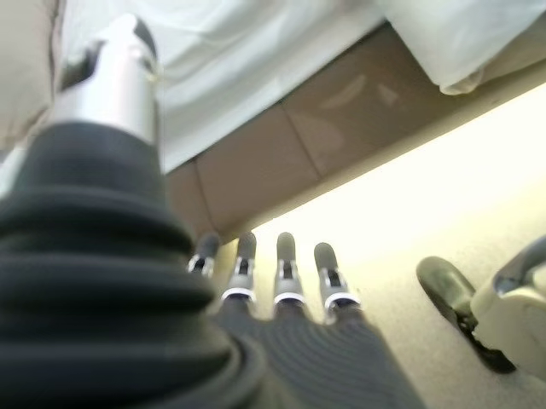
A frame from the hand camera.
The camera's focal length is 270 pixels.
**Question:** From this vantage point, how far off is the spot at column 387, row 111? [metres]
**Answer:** 0.414

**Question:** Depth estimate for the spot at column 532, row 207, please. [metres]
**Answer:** 0.458

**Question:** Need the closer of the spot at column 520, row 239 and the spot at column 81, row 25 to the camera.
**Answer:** spot at column 520, row 239

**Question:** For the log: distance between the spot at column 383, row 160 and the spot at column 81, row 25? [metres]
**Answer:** 0.680

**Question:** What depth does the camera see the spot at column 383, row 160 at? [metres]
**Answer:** 0.459

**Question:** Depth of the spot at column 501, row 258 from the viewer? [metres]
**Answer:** 0.458

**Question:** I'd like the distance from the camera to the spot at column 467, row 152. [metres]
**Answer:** 0.506

